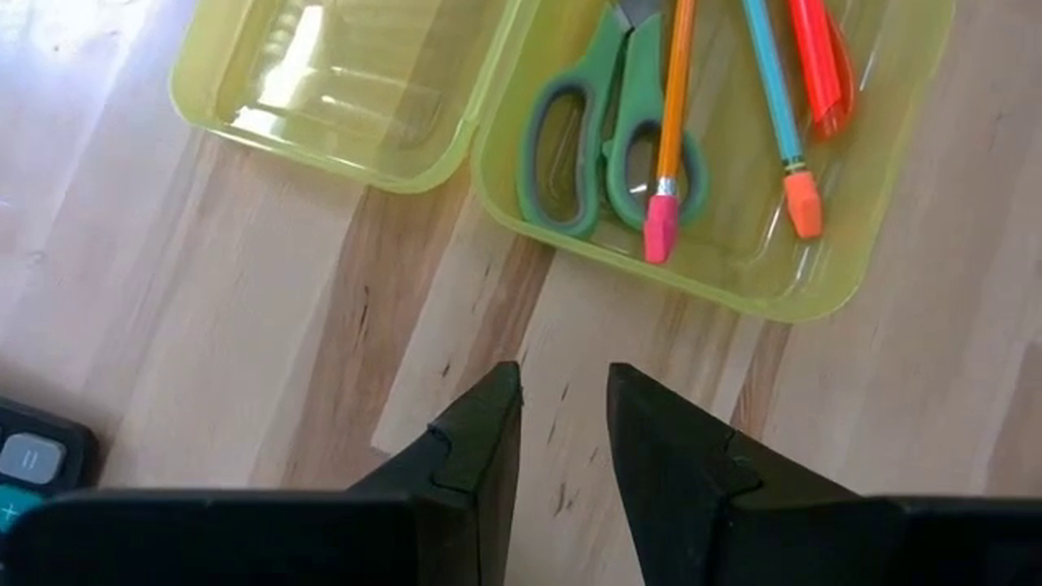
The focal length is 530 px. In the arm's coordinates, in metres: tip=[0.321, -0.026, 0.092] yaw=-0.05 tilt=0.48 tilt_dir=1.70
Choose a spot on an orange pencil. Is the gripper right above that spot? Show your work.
Orange pencil: pixel (663, 205)
Going straight down, the gripper lands at: (575, 377)
Gap right in the image ≈ 0.035 m
Gap up in the image ≈ 0.065 m
Image right, in the arm's axes = (cos(yaw), sin(yaw)) = (cos(-0.05), sin(-0.05)) = (0.999, -0.050)
Image up, in the arm's axes = (-sin(yaw), cos(yaw)) = (0.050, 0.999)
Move = gap right * image right + gap up * image up = 0.035 * (0.999, -0.050) + 0.065 * (0.050, 0.999) = (0.038, 0.063) m
Target = tip + move = (0.321, -0.026) + (0.038, 0.063) = (0.359, 0.037) m
Length of the move = sqrt(0.038^2 + 0.063^2) = 0.074 m
Lined up (within 0.02 m)? 0.074 >= 0.02, so no
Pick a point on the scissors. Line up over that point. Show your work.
Scissors: pixel (627, 33)
Going straight down, the gripper lands at: (575, 377)
Gap right in the image ≈ 0.024 m
Gap up in the image ≈ 0.141 m
Image right, in the arm's axes = (cos(yaw), sin(yaw)) = (cos(-0.05), sin(-0.05)) = (0.999, -0.050)
Image up, in the arm's axes = (-sin(yaw), cos(yaw)) = (0.050, 0.999)
Move = gap right * image right + gap up * image up = 0.024 * (0.999, -0.050) + 0.141 * (0.050, 0.999) = (0.031, 0.140) m
Target = tip + move = (0.321, -0.026) + (0.031, 0.140) = (0.352, 0.114) m
Length of the move = sqrt(0.031^2 + 0.140^2) = 0.143 m
Lined up already (within 0.02 m)? 0.143 >= 0.02, so no
